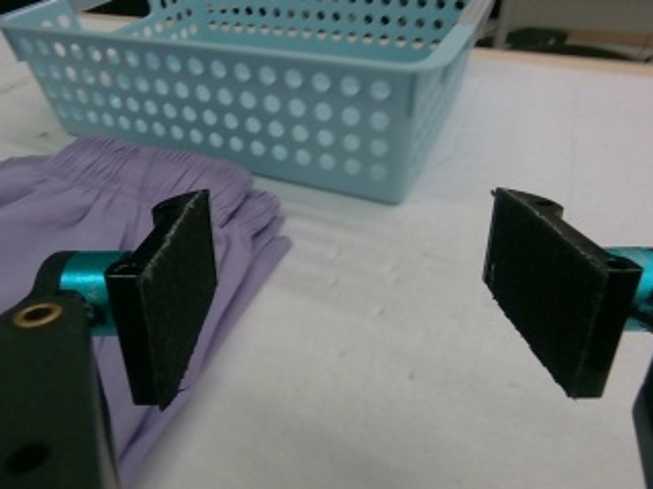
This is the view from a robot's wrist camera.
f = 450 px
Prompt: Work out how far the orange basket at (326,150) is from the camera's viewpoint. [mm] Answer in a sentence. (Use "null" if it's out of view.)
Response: null

Prompt: Quick sanity check: the basket at (292,113) more than 520 millimetres out from the camera? Answer yes or no. (Use "null" if it's out of view.)
Response: no

Prompt: Depth ordering question: the spot at (549,104) in front of the spot at (321,113) relative to the camera? Answer yes or no.
Response: no

